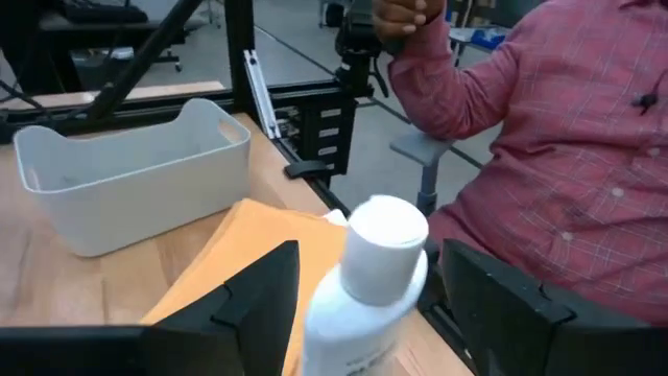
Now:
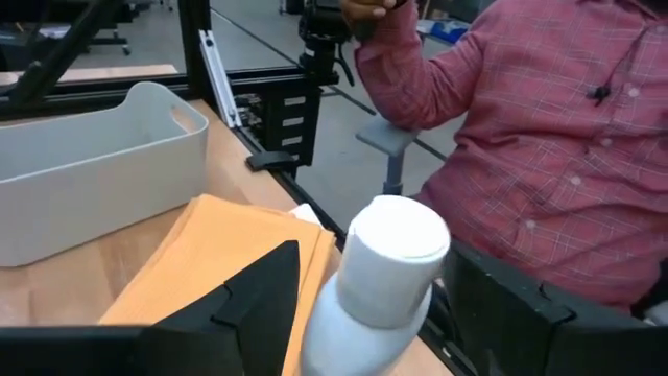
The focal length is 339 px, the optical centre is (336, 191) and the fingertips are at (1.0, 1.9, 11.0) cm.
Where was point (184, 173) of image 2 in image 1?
[227, 181]
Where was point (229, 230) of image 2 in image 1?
[267, 231]
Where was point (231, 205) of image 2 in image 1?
[269, 209]
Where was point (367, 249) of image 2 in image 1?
[358, 237]
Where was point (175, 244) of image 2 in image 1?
[220, 244]
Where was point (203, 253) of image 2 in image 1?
[243, 251]
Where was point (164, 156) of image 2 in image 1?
[211, 164]
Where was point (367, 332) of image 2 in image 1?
[363, 308]
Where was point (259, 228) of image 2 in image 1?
[294, 230]
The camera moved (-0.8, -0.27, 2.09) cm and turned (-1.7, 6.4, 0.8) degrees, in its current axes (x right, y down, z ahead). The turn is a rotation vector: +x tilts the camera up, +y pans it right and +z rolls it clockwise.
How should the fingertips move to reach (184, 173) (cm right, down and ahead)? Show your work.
In image 1: (227, 181)
Lens distortion: small
Without the rotation = (227, 181) rotated by (1.7, -6.4, -0.8) degrees = (183, 172)
Shift in x = 183 - 184 = -1 px, too small to triangulate
Estimated depth ~ 32.5 cm
Right of the camera = (x - centre x) * depth / focal length = (184 - 336) * 32.5 / 339 = -14.6 cm
Down from the camera = (y - centre y) * depth / focal length = (173 - 191) * 32.5 / 339 = -1.7 cm
Offset = (right, down, depth) - fingertips = (-14.6, -1.7, 32.5) - (1.0, 1.9, 11.0) = (-15.6, -3.6, 21.5) cm
Between the fingers? no
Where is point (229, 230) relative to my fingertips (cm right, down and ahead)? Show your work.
In image 1: (267, 231)
Lens distortion: small
Without the rotation = (267, 231) rotated by (1.7, -6.4, -0.8) degrees = (227, 223)
Shift in y = 223 - 230 = -7 px, too small to triangulate
Estimated depth ~ 28.1 cm
Right of the camera = (x - centre x) * depth / focal length = (229 - 336) * 28.1 / 339 = -8.9 cm
Down from the camera = (y - centre y) * depth / focal length = (230 - 191) * 28.1 / 339 = 3.2 cm
Offset = (right, down, depth) - fingertips = (-8.9, 3.2, 28.1) - (1.0, 1.9, 11.0) = (-9.9, 1.3, 17.1) cm
Between the fingers? no
